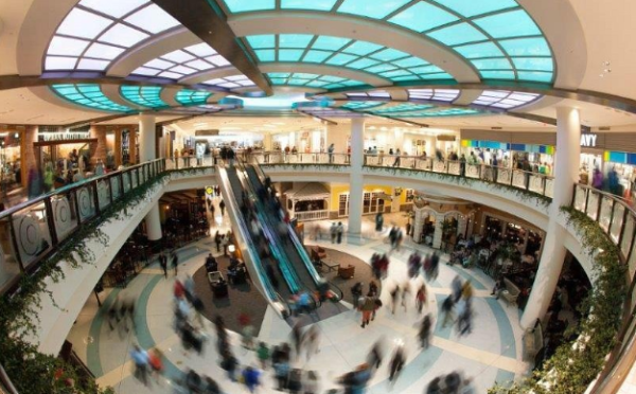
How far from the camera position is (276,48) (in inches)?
348

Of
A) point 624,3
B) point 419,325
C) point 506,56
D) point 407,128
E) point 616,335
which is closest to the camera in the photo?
point 624,3

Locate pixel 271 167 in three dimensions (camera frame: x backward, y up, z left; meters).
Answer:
(-22.28, 1.91, 3.01)

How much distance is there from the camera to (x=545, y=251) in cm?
1116

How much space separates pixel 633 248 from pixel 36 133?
24.4 m

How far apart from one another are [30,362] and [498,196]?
15.5 metres

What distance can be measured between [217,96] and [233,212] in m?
5.57

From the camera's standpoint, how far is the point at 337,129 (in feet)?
95.7

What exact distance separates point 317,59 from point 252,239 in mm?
7232

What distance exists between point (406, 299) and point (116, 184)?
437 inches

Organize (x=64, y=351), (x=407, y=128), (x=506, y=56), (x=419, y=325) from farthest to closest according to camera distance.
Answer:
(x=407, y=128), (x=419, y=325), (x=64, y=351), (x=506, y=56)

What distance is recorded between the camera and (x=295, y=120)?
26422mm

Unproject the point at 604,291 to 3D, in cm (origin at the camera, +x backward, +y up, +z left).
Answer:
(-579, -161, -487)

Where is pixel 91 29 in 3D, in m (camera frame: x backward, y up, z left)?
(-6.00, 2.96, 3.98)

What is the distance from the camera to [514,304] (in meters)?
13.4

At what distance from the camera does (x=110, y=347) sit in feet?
33.9

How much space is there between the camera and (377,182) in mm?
22312

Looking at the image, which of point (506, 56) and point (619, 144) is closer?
point (506, 56)

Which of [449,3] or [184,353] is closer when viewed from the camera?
[449,3]

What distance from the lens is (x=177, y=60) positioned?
9.19m

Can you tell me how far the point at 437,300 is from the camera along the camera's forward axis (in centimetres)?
1379

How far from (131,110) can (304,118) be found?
445 inches
